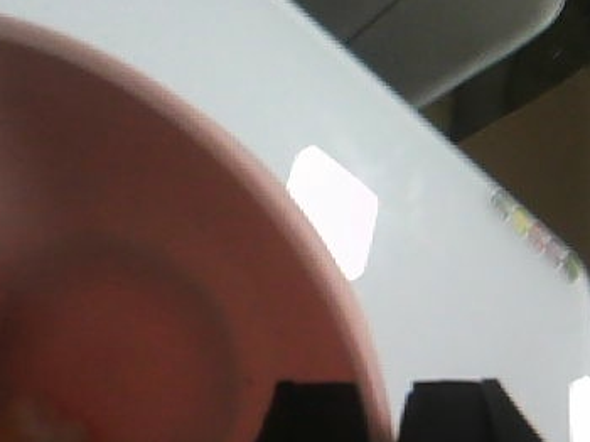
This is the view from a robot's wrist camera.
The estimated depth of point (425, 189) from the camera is 68.1 centimeters.
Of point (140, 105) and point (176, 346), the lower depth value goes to point (140, 105).
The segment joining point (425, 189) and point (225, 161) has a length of 55.9 centimeters.
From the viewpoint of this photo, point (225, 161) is 13.5 centimeters away.
